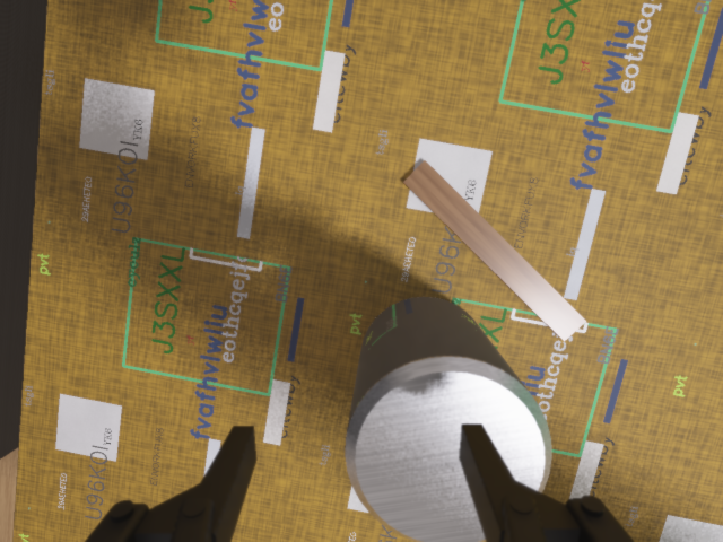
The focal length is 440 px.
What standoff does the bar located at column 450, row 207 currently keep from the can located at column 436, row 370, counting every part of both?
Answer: ~2.7 cm
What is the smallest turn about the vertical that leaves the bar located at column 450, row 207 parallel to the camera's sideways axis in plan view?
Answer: ~44°
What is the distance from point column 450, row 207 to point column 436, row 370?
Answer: ~12.0 cm
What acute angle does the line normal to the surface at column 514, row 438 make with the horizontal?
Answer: ~90°
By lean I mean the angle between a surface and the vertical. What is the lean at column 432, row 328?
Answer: ~0°
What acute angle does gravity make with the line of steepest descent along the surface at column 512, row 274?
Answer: ~90°
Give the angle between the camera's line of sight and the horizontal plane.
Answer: ~81°
